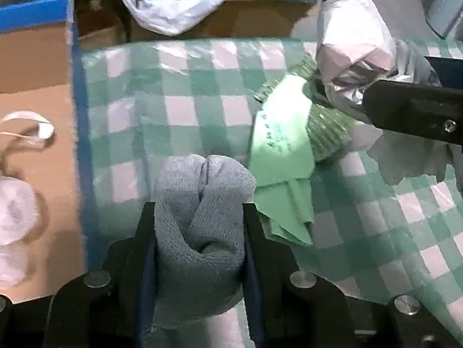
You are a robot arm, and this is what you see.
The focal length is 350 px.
Using the white plastic bag @ (168, 16) as the origin, is the grey knitted garment @ (200, 197) up or down along the image's vertical axis?
Answer:
down
Is the grey knitted garment @ (200, 197) under 2.2 inches across?
Answer:
yep
Relative to where the grey knitted garment @ (200, 197) is, is the white plastic bag @ (168, 16) farther from the lens or closer to it?
Answer:
farther
